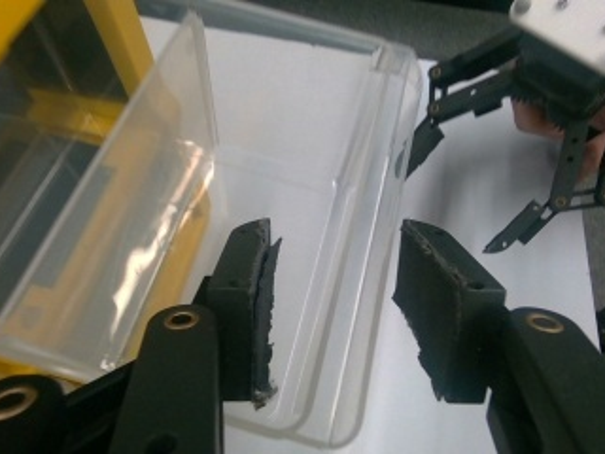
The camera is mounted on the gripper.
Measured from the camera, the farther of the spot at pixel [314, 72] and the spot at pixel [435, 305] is the spot at pixel [314, 72].
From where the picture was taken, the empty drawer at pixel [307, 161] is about 34.7 cm away.
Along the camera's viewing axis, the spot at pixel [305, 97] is 37.8 cm out.
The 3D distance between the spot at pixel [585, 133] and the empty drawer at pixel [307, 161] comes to 19.6 cm.
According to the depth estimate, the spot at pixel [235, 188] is 33.4 cm from the camera.
